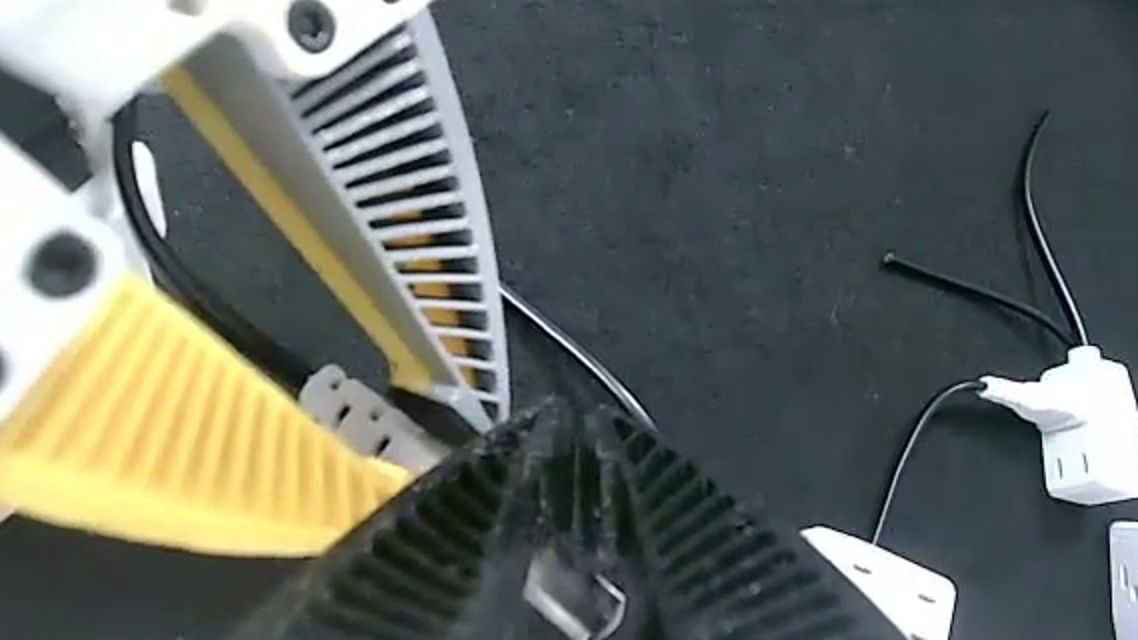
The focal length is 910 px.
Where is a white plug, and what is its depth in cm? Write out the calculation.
Pixel: (1083, 405)
Endpoints: (1050, 369), (1095, 503)
Apparent span = sqrt((1095 - 1050)**2 + (503 - 369)**2) = 141 px
Real span ~ 4.9 cm
Depth = focal length * real span / apparent span = 910 * 4.9 / 141 = 31.6 cm
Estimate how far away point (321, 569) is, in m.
0.088
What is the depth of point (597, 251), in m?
0.288
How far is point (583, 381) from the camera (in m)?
0.276
